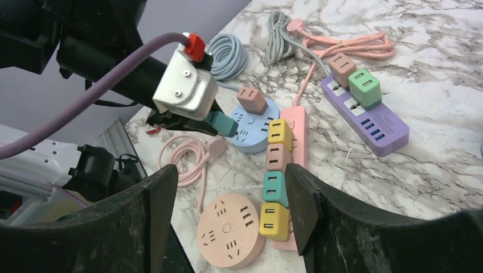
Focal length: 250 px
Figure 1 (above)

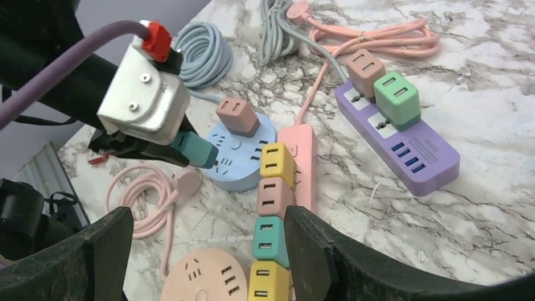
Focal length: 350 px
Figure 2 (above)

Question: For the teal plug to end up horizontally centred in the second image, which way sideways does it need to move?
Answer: left

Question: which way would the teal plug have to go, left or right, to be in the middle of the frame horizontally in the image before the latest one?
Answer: left

